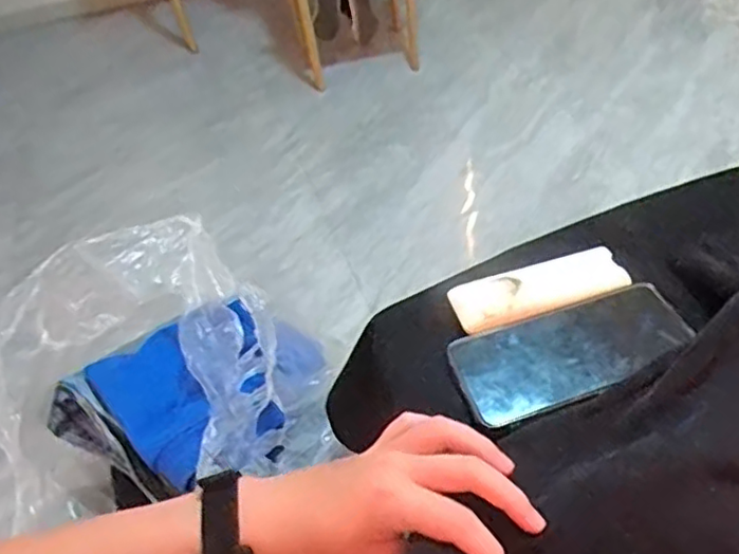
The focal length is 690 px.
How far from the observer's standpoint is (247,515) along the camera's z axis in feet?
1.28

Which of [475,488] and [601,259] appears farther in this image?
[601,259]

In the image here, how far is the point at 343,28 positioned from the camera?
8.374 feet

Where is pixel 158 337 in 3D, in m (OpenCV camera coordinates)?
(-0.263, 0.076, 0.873)

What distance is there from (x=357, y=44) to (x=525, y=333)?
2313 mm

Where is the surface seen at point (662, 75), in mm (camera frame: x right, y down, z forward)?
(899, -619, 2071)

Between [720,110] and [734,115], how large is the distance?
0.135 ft

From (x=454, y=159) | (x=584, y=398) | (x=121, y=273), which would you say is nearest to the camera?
(x=584, y=398)

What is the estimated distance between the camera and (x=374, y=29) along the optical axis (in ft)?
8.83

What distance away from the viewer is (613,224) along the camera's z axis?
0.56 meters

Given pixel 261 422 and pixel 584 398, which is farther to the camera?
pixel 261 422

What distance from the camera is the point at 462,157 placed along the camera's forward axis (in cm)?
190.1

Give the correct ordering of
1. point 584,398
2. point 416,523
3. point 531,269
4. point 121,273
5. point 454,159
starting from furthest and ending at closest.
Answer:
1. point 454,159
2. point 121,273
3. point 531,269
4. point 584,398
5. point 416,523

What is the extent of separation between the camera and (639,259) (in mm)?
524

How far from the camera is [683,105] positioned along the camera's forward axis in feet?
6.49

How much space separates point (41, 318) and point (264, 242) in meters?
0.93

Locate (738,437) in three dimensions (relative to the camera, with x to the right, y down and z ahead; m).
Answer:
(0.210, 0.091, 0.381)

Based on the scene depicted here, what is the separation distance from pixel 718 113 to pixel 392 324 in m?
1.81

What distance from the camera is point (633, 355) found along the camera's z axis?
46.0cm

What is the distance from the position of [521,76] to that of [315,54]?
29.15 inches

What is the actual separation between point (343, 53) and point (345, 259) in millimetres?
1192

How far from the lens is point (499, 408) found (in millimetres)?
452

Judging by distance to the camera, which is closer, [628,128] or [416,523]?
[416,523]
